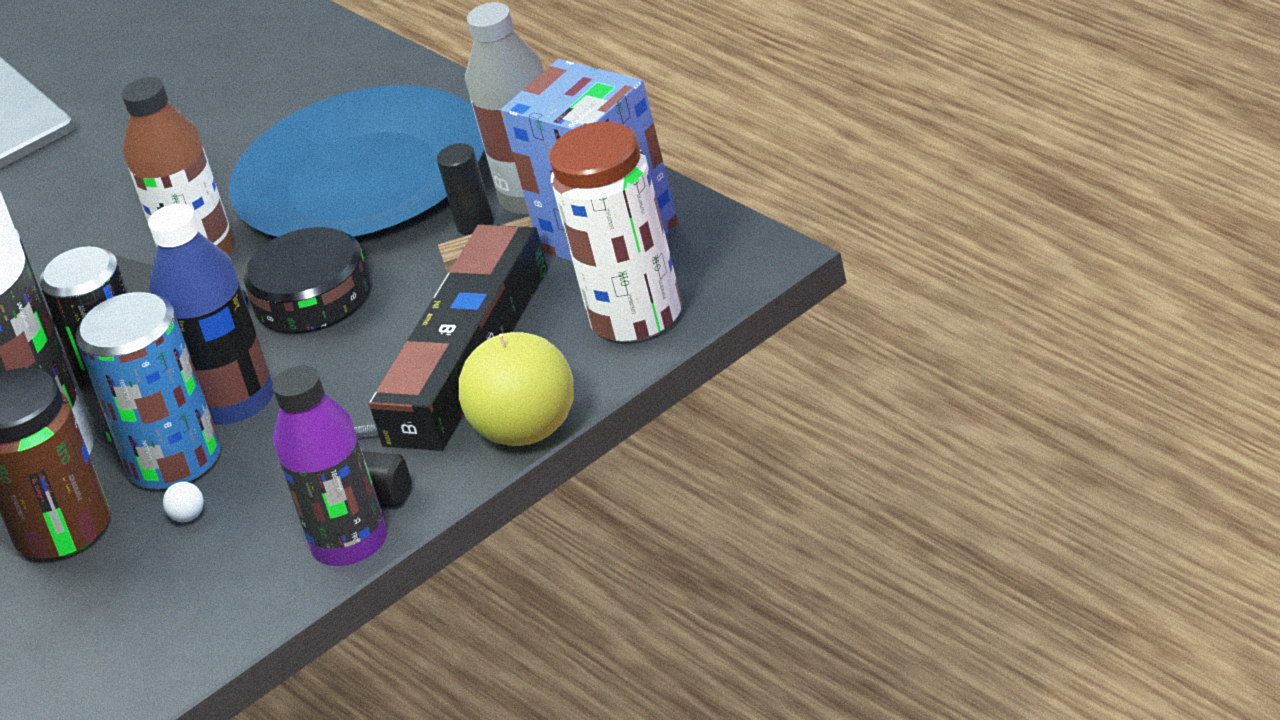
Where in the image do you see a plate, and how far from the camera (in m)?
(352, 161), 2.707 m

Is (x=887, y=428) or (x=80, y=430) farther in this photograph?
(x=887, y=428)

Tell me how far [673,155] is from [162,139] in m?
1.306

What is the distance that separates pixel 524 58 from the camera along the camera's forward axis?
2.552 m

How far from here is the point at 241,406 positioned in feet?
8.138

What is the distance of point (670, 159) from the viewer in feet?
12.552

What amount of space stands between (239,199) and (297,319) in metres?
0.170

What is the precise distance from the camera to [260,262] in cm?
257.0

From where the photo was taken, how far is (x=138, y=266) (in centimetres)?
264.7

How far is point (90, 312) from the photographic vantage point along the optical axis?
7.897 ft

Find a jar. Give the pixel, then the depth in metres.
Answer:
[614, 231], 2.403 metres

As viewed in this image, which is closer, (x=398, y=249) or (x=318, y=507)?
(x=318, y=507)

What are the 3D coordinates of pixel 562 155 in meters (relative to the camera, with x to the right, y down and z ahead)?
(-0.051, -0.134, 2.399)

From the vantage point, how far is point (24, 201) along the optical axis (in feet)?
9.069

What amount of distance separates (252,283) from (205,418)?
5.92 inches

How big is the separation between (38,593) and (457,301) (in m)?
0.343

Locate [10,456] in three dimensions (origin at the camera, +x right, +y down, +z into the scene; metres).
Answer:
(-0.404, 0.062, 2.348)

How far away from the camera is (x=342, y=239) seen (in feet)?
8.437

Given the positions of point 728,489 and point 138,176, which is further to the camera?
point 728,489
